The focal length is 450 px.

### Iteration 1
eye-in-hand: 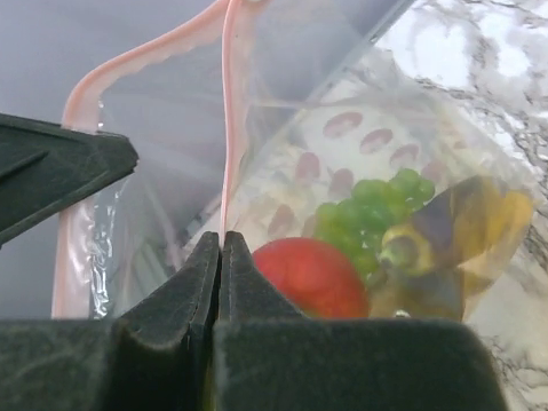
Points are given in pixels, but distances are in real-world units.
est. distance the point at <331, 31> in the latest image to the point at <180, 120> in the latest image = 236 millimeters
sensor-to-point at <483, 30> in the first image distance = 521 millimeters

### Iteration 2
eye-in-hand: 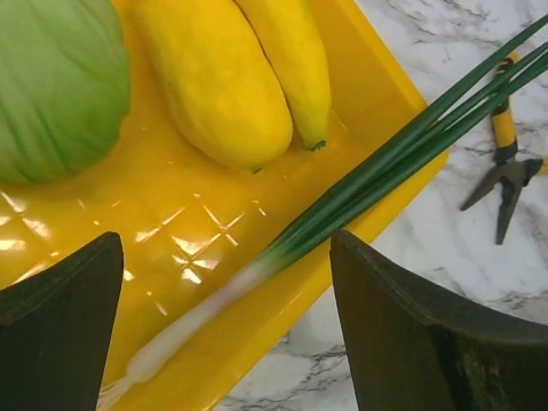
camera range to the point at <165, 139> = 262 millimeters

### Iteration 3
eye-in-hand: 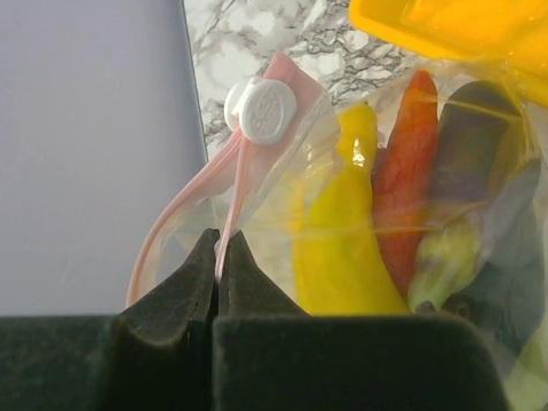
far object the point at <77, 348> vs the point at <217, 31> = The point at <217, 31>
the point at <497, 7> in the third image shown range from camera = 359 millimeters
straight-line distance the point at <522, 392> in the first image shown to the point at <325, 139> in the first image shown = 332 millimeters
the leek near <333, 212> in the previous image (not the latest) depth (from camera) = 245 millimeters
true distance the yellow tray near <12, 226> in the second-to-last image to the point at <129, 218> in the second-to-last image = 60 millimeters
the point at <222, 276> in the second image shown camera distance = 266 millimeters
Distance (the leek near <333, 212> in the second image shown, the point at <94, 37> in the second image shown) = 146 millimeters
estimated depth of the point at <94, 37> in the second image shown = 177 millimeters
